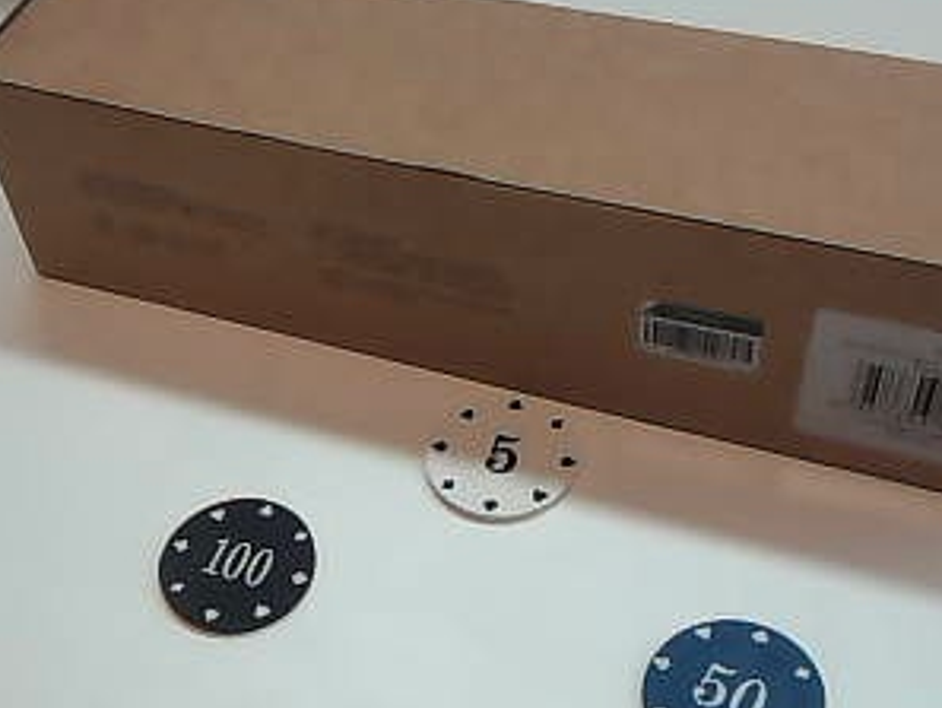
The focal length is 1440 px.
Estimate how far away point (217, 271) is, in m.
0.383
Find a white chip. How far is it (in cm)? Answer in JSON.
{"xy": [502, 461], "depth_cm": 35.6}
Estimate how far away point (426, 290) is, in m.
0.355
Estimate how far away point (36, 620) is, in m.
0.348
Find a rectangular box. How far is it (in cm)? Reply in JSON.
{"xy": [597, 153], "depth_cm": 32.0}
